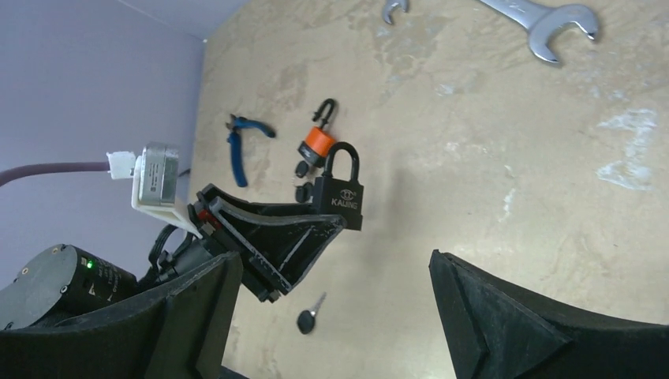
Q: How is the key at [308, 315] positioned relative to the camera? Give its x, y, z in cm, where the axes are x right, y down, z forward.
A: (-4.2, 15.4, 43.7)
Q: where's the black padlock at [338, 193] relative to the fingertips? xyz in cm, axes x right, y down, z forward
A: (-0.1, -2.7, 18.8)
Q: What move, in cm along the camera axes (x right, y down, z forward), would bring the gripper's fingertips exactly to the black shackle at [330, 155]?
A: (-0.8, -6.5, 20.0)
